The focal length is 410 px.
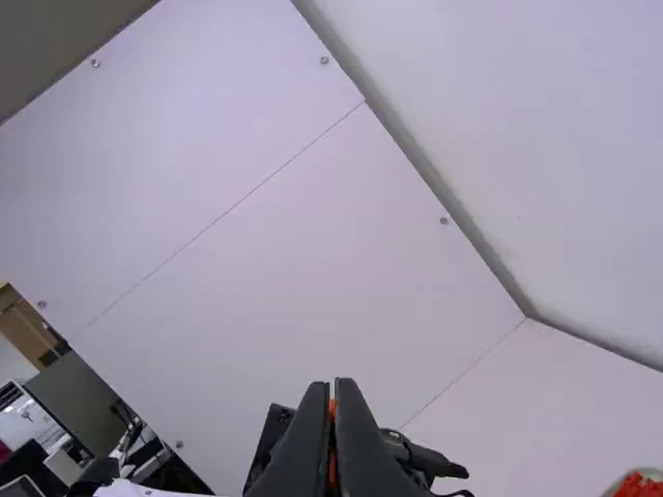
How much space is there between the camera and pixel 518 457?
64.9cm

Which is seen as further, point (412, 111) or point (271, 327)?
point (271, 327)

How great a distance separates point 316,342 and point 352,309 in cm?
10.4

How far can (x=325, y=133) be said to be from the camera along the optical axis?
2.724 ft

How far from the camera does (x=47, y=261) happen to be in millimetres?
781

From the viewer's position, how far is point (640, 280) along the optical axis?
54.3 centimetres

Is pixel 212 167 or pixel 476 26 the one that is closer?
pixel 476 26

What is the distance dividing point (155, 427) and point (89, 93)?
0.674 meters

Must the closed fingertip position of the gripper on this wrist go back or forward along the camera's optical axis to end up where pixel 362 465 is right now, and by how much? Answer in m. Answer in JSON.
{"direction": "back", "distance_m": 0.036}

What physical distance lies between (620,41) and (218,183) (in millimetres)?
664

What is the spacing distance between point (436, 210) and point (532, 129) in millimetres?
362

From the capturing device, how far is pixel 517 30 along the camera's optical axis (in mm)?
441

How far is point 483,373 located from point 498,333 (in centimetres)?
10.3

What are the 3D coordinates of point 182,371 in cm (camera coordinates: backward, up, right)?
(-83.2, -24.3, -30.8)

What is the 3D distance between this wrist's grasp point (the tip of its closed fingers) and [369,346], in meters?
0.809

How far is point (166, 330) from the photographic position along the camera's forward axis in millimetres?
820

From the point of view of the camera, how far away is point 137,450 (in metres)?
1.732

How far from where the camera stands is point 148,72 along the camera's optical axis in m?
0.771

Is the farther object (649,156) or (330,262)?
(330,262)

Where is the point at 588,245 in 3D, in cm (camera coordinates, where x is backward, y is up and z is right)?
(-59.0, 1.1, 37.5)

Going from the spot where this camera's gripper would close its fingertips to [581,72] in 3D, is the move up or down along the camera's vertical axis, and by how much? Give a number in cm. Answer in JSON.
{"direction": "up", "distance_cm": 21.9}

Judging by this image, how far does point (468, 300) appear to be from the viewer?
0.907m

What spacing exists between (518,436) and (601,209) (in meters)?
0.401

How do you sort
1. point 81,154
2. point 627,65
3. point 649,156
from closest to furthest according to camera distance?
point 627,65
point 649,156
point 81,154

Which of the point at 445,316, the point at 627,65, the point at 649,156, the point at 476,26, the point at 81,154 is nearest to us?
the point at 627,65

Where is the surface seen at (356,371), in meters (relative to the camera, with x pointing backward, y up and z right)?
(-0.883, -0.256, 0.052)

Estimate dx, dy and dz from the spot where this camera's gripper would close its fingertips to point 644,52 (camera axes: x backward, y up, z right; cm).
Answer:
(-25.1, 20.7, 26.7)
